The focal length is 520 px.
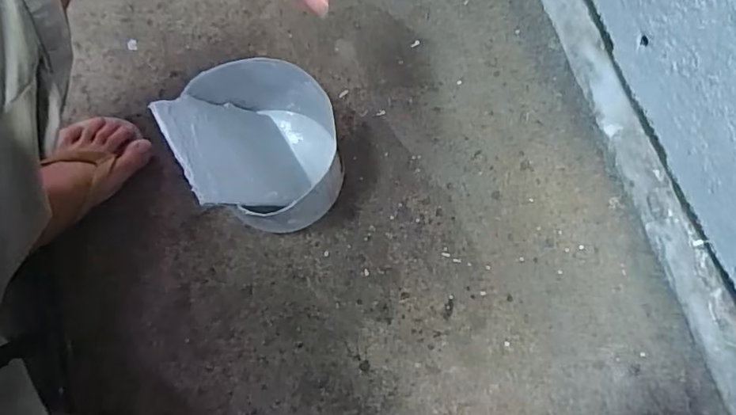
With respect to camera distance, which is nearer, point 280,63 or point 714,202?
point 280,63

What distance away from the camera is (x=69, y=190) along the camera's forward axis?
60.7cm

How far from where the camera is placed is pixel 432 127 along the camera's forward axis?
68.1cm

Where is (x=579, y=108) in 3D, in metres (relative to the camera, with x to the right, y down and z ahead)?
(0.277, -0.129, 0.687)

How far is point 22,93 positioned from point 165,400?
1.295ft

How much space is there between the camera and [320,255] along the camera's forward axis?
25.26 inches

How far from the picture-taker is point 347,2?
0.723 metres

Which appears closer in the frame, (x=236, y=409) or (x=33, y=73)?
(x=33, y=73)

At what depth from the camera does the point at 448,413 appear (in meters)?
0.594

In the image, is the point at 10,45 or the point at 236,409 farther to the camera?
the point at 236,409

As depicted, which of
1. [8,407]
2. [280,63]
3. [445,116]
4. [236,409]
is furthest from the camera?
[445,116]

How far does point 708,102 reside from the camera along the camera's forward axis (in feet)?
1.862

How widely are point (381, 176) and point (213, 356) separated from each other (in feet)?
0.971

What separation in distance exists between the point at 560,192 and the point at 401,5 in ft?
1.083

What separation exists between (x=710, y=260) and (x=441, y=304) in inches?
13.58

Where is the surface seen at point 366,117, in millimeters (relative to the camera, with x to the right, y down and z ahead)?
(-3, -117, 684)

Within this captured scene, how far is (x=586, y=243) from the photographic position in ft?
2.097

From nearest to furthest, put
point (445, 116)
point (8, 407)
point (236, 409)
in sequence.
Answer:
point (8, 407) → point (236, 409) → point (445, 116)

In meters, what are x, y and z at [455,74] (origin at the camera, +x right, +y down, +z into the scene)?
(0.116, -0.176, 0.697)

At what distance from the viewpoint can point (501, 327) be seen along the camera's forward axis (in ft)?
2.025

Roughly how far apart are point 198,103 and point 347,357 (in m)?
0.328

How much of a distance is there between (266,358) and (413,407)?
0.179m

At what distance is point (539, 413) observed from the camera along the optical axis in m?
0.597
